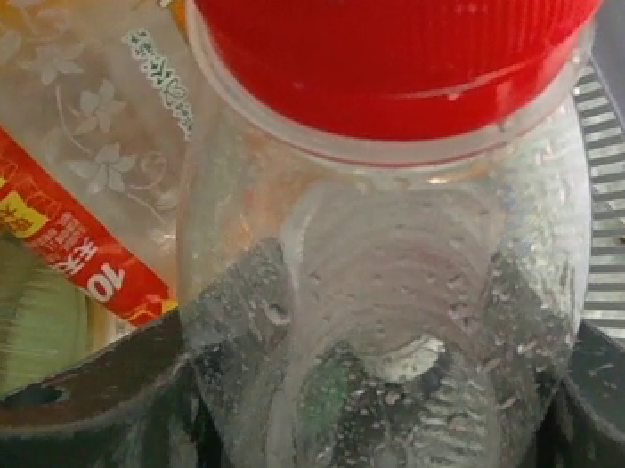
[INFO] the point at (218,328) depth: 9.8 centimeters
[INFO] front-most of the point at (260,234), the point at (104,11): the point at (260,234)
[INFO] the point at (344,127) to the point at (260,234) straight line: 2.0 centimeters
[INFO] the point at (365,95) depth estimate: 6.8 centimeters
